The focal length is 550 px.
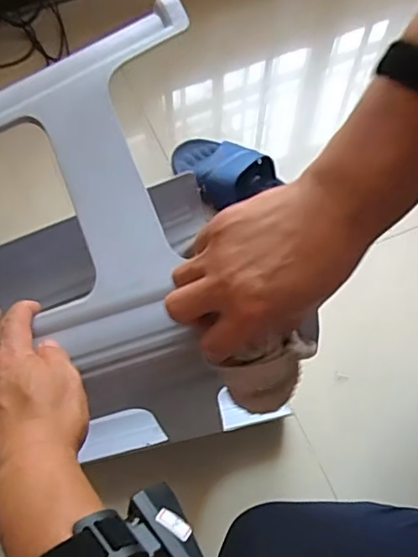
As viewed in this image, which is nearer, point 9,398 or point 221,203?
point 9,398

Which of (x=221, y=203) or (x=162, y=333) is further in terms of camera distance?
(x=221, y=203)

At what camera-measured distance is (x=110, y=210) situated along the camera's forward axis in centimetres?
51.8

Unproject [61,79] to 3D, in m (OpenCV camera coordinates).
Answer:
(-0.138, -0.177, 0.567)

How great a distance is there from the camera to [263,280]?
365 mm

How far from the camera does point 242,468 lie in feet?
2.38

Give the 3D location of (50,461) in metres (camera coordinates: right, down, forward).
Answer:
(-0.099, 0.117, 0.327)

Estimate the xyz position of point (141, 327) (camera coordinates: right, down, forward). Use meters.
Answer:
(-0.056, 0.045, 0.455)

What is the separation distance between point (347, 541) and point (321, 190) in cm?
25.7

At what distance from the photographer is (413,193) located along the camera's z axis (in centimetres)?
34.7

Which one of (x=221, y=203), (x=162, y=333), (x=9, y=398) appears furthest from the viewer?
(x=221, y=203)

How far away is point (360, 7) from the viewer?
1.31 m

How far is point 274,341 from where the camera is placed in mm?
408

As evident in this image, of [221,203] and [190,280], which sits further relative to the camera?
[221,203]

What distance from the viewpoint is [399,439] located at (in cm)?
74.9

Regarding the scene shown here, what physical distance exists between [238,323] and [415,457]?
50.1 centimetres

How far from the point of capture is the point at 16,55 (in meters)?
1.11

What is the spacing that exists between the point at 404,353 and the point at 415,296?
0.272ft

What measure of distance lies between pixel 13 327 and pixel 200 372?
156 millimetres

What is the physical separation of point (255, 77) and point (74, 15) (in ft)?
4.09

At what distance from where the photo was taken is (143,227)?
0.50 m

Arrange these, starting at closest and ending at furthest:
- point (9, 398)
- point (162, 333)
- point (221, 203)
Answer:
point (9, 398), point (162, 333), point (221, 203)

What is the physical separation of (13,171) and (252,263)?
2.299 ft
